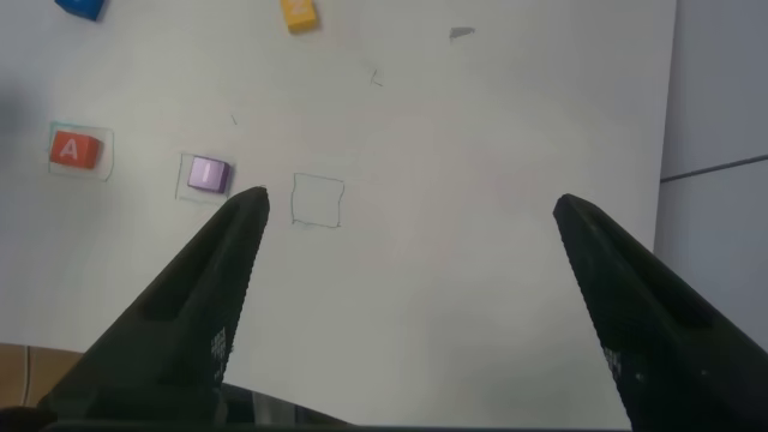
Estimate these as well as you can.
- Which side of the block located at (76, 145) would I tap, left or right as seen in the image, to move it farther from the square located at (318, 191)?
- Right.
- Suppose something hits the block located at (76, 145) on the side next to the square located at (318, 191). Does the block located at (76, 145) move left or right in the image?
- Left.
